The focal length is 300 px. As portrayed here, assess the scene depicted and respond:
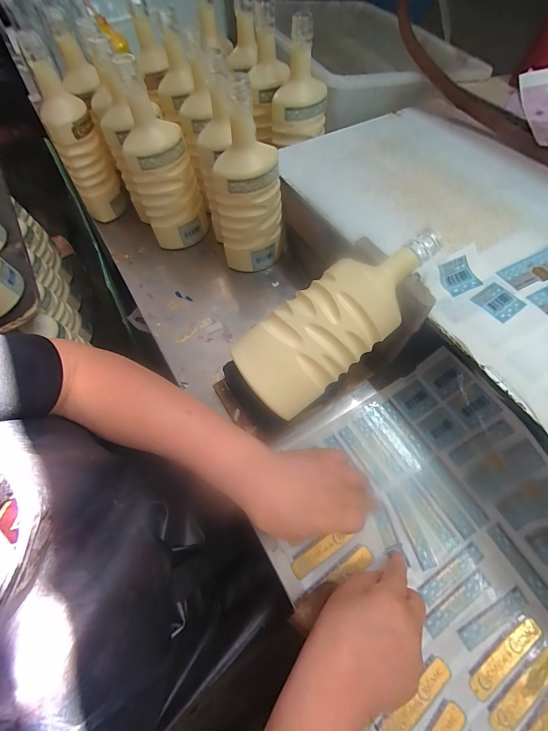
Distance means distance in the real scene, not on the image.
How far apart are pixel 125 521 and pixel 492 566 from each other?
38.6cm

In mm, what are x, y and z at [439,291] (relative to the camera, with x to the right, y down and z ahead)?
(198, -88, 355)

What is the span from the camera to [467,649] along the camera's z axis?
0.301 m

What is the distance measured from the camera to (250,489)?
0.933 feet

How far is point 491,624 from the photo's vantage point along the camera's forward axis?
1.016ft

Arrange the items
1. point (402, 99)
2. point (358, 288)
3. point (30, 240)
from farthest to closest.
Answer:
point (30, 240) > point (402, 99) > point (358, 288)

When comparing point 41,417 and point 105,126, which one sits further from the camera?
point 105,126

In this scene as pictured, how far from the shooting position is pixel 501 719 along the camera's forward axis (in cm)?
27.8

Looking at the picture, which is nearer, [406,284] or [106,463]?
[106,463]

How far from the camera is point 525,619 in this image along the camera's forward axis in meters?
0.311

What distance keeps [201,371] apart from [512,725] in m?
0.494

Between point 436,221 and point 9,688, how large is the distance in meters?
0.573

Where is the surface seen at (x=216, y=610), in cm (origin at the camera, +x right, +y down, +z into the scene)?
(-7.0, 29.8, 36.3)

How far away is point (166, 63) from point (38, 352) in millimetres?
506

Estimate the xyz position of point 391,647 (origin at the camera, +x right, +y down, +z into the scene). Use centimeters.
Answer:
(9.4, 22.5, 23.7)

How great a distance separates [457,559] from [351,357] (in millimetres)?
254

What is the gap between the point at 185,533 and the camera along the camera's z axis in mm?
339

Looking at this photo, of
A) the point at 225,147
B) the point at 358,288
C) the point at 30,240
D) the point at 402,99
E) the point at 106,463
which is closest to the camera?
the point at 106,463

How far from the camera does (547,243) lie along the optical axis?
0.394 metres

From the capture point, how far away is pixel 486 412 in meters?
0.379

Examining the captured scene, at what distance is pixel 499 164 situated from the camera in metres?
0.463

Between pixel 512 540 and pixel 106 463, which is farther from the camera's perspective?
pixel 512 540

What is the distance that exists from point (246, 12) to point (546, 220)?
1.767 ft
